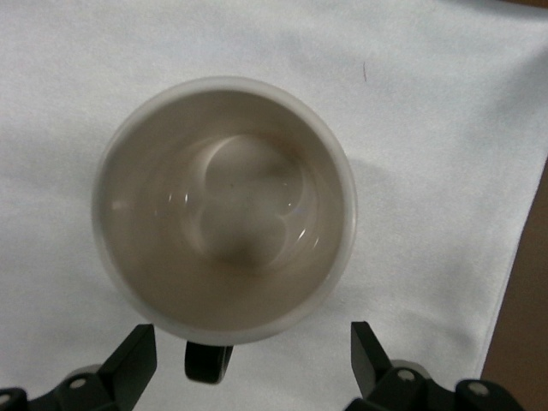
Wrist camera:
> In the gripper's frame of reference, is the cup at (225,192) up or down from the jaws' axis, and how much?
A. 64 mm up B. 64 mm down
A
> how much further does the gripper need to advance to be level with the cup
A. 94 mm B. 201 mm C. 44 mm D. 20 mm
C
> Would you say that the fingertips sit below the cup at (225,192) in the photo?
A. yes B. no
A
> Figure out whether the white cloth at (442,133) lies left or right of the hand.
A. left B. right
B
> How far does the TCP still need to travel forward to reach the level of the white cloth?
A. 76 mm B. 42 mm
B
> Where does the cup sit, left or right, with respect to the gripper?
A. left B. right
A
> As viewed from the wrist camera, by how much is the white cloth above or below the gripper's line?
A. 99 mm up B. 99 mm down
A
